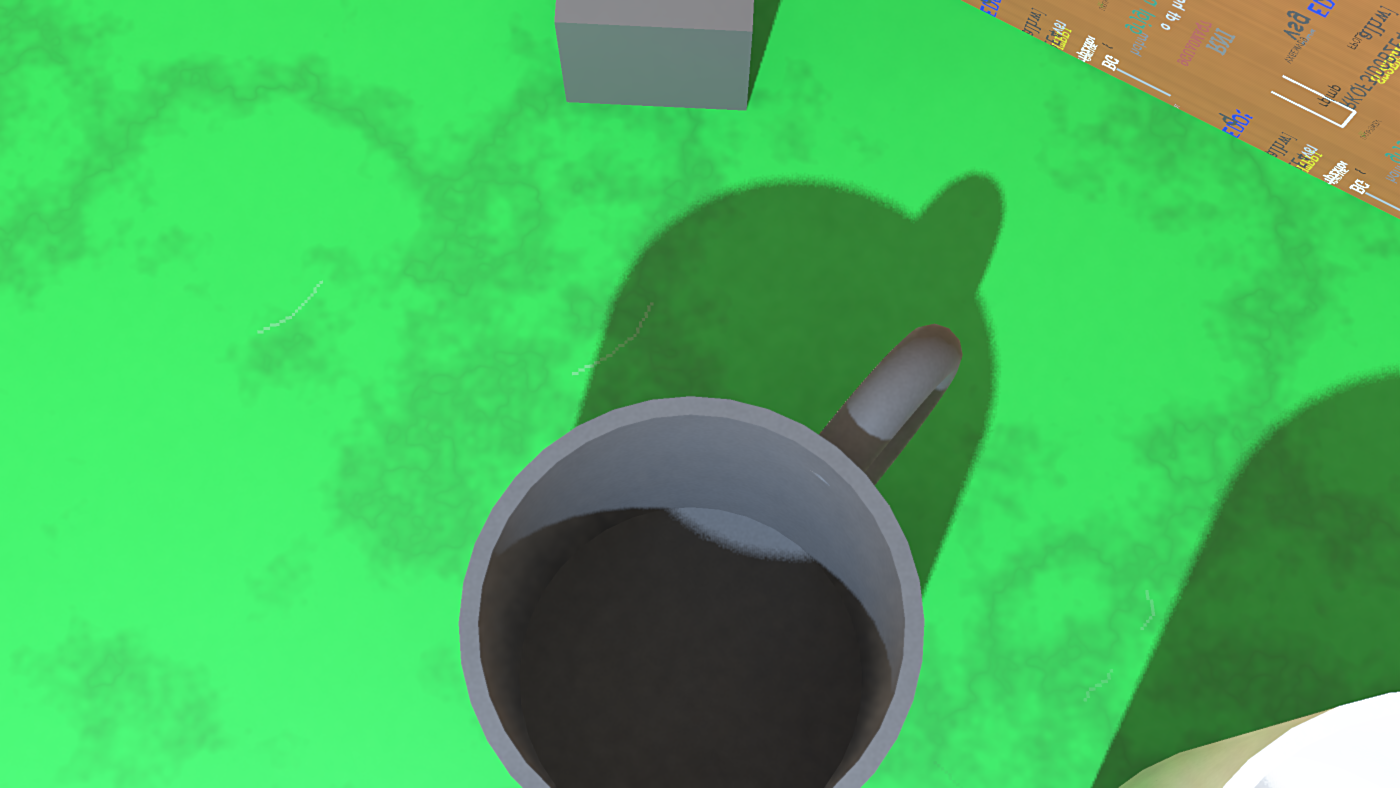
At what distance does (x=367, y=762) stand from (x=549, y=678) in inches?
1.51

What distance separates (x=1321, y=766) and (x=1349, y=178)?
0.119 meters

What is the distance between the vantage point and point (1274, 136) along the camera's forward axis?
15.36 inches

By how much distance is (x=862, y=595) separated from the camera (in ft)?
1.126

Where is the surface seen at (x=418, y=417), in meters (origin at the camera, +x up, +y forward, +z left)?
(-0.005, 0.383, 0.057)

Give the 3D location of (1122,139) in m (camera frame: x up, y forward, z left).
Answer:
(0.053, 0.399, -0.089)

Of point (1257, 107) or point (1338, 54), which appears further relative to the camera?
point (1257, 107)

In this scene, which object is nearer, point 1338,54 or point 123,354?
point 1338,54

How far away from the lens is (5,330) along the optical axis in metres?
0.387

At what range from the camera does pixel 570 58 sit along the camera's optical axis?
1.244 ft

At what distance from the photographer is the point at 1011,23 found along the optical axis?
40.4 cm

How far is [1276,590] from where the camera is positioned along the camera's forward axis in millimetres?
375

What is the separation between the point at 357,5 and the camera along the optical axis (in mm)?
406

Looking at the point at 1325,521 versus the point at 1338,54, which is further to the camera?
the point at 1325,521

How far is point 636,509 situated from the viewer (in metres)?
0.367

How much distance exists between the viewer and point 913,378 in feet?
1.032

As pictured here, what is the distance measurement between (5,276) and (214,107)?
55 millimetres

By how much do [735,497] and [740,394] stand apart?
1.26 inches

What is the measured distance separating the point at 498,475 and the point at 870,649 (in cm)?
8.4

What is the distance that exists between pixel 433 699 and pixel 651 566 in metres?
0.049

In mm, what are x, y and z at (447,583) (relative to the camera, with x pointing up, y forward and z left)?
(-37, 374, 50)
